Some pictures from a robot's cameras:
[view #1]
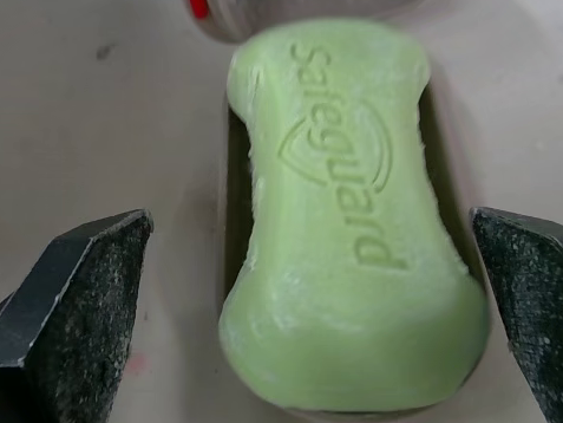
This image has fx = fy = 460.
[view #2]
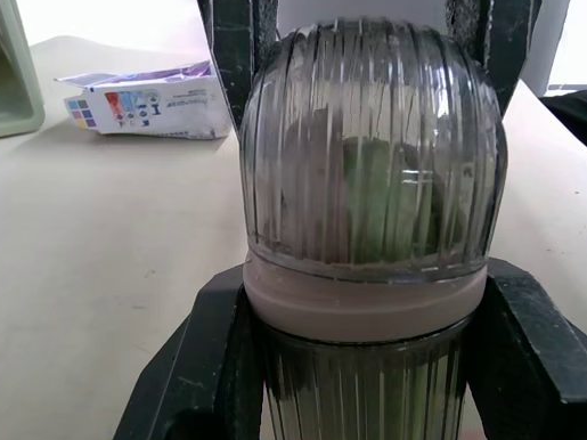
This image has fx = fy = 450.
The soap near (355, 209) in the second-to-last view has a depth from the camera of 8.3 cm.
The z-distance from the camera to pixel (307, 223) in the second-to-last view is 8.2 cm.
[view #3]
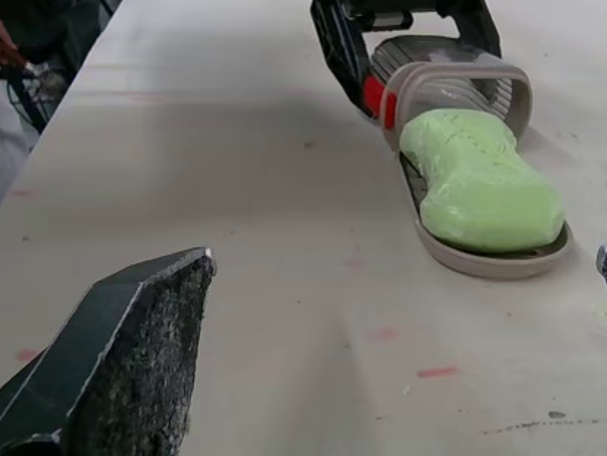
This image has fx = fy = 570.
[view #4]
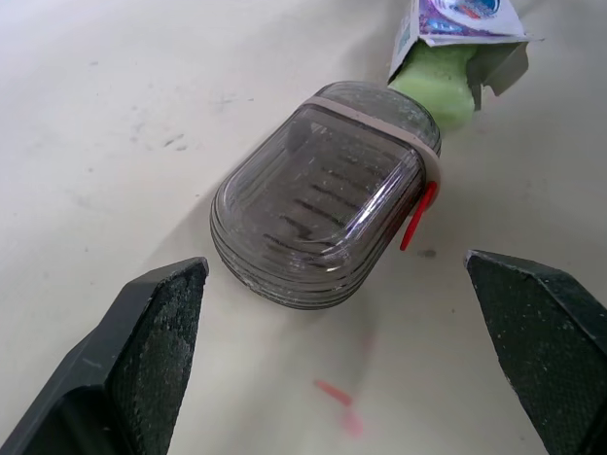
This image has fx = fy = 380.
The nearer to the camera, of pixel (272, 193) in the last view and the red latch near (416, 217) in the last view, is pixel (272, 193) in the last view.
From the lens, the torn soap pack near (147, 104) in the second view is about 36.1 cm away.
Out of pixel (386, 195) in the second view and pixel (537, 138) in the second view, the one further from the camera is pixel (537, 138) in the second view.
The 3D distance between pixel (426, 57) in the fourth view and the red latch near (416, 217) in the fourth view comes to 10.4 cm.
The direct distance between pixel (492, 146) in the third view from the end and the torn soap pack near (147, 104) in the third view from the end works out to 34.4 cm.
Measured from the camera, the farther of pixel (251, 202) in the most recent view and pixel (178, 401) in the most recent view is pixel (251, 202) in the most recent view.
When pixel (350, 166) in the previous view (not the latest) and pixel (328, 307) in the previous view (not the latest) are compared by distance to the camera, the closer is pixel (328, 307) in the previous view (not the latest).
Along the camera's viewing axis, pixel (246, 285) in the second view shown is 7.1 cm out.
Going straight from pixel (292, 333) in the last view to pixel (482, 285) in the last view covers 7.3 cm.
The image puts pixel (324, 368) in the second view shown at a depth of 6.7 cm.
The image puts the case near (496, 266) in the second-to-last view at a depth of 18.3 cm.
